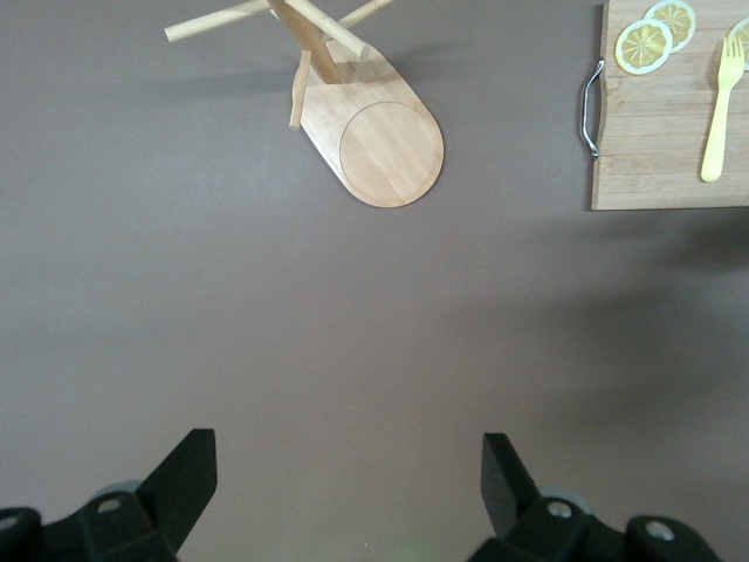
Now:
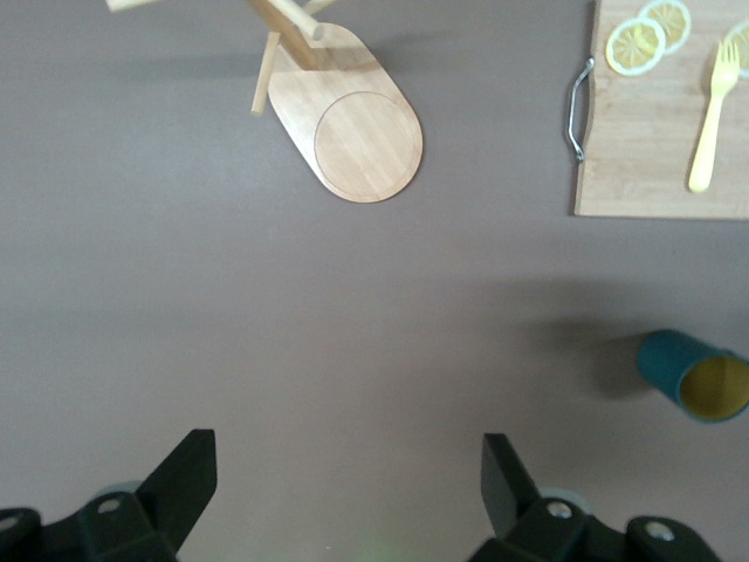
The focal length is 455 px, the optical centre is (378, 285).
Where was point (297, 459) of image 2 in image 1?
[333, 459]
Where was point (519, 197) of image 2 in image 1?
[537, 195]
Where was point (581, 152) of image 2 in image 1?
[595, 150]
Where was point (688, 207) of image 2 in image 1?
[702, 197]
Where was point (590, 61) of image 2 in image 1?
[600, 62]
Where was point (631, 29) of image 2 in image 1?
[639, 30]
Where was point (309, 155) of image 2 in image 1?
[335, 164]
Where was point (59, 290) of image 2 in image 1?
[97, 306]
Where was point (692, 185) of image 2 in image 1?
[704, 175]
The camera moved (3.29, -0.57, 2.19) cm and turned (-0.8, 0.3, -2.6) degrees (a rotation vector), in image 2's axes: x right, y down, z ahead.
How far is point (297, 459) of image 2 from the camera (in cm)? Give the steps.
Same point in image 1: (333, 459)
Lens distortion: small
With the camera's turn undone = (333, 459) rotated by (0.8, -0.3, 2.6) degrees = (323, 450)
Disparity in x = 323 - 297 = 26 px
Pixels from centre = 323 - 378 = -55 px
Depth = (focal length * move right - pixels from centre * move ahead) / disparity = (455 * 3.29 - (-55) * 2.19) / 26 = (1496.95 - (-120.45)) / 26 = 1617.4 / 26 = 62.2 cm
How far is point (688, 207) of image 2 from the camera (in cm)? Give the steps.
Same point in image 1: (702, 197)
Lens distortion: small
With the camera's turn undone = (702, 197) rotated by (0.8, -0.3, 2.6) degrees = (703, 205)
Disparity in x = 703 - 688 = 15 px
Pixels from centre = 703 - 378 = 325 px
Depth = (focal length * move right - pixels from centre * move ahead) / disparity = (455 * 3.29 - 325 * 2.19) / 15 = (1496.95 - 711.75) / 15 = 785.2 / 15 = 52.3 cm
